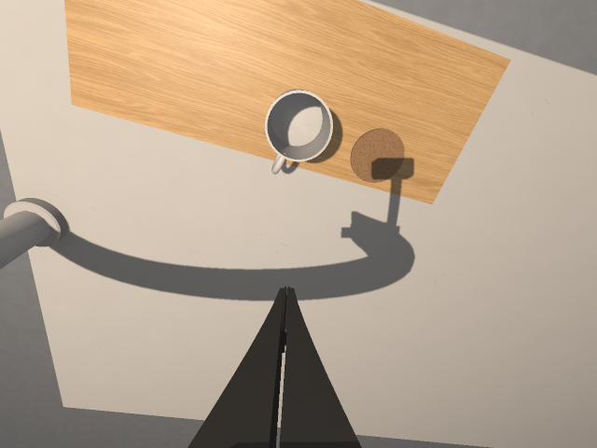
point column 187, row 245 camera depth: 0.534 m
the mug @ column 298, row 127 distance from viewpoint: 0.438 m
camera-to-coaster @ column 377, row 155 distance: 0.463 m
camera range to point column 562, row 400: 0.823 m
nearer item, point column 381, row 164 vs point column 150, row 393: Point column 381, row 164
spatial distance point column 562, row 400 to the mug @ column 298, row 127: 1.116 m
